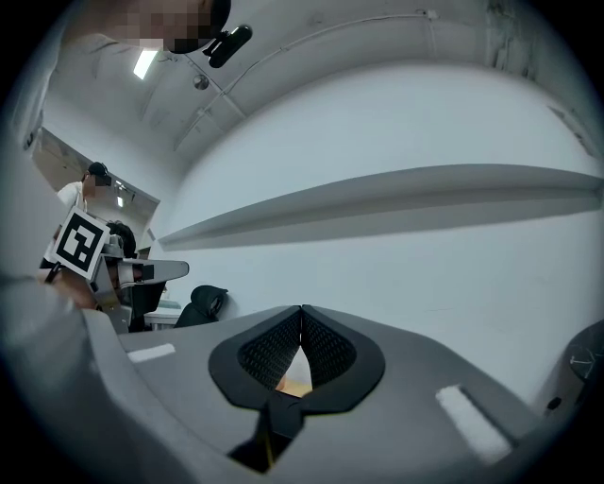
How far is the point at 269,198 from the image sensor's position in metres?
0.59

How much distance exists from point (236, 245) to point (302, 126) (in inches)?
32.53

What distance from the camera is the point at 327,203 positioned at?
0.60 m

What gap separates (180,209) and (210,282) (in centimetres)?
106.6

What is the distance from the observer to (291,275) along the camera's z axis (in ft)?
2.03

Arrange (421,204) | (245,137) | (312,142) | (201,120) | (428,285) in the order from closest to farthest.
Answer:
1. (428,285)
2. (421,204)
3. (312,142)
4. (245,137)
5. (201,120)

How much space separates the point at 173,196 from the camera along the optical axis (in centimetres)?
184.9

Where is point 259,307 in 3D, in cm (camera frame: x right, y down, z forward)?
(-21.5, 33.9, 63.5)

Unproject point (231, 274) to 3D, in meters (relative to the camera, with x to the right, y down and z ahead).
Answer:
(-0.434, 0.223, 0.795)

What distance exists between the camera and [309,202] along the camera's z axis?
604 mm

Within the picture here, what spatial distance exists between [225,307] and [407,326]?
897 millimetres

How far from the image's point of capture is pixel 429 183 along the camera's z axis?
0.39 meters

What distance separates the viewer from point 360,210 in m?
0.56

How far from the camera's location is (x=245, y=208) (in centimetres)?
67.7

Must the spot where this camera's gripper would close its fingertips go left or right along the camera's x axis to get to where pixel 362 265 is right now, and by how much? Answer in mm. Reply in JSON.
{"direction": "right", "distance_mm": 226}

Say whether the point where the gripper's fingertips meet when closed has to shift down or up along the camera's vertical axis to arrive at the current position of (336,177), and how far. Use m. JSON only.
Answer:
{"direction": "up", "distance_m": 0.264}

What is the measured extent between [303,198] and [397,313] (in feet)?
1.80

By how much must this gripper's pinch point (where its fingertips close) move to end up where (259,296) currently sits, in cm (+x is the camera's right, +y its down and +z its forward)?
(-21.2, 23.6, 55.1)

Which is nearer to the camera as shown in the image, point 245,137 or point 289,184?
point 289,184

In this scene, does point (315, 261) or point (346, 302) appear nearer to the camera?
point (346, 302)

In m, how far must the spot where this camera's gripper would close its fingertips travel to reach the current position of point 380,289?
0.45

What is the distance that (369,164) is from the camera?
0.43 metres

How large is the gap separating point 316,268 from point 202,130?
2481 millimetres

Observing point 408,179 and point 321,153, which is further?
point 321,153

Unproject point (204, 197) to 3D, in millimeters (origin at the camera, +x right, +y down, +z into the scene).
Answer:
(-807, -331, 1004)

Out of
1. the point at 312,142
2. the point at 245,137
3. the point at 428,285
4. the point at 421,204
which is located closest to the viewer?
the point at 428,285

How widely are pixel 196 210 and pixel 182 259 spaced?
0.64m
